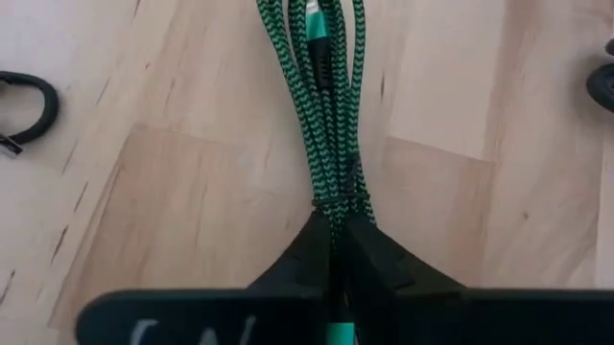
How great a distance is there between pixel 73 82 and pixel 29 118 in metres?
0.015

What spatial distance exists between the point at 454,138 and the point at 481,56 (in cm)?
2.7

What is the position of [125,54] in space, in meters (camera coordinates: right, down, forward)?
(-0.052, -0.034, 0.086)

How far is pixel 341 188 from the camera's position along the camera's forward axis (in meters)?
0.087

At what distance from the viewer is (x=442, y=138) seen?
3.51 inches

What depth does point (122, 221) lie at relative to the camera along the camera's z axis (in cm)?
8.3

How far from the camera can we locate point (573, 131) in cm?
9.2

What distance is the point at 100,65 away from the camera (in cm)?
8.6

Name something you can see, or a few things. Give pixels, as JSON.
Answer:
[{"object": "green braided USB cable", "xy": [326, 105]}]

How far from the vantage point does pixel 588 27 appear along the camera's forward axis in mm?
95

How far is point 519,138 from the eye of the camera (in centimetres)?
9.1

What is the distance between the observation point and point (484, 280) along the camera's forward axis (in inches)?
3.46

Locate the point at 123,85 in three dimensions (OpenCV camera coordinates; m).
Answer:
(-0.052, -0.025, 0.085)

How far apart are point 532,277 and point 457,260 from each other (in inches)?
0.92

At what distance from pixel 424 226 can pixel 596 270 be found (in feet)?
0.176
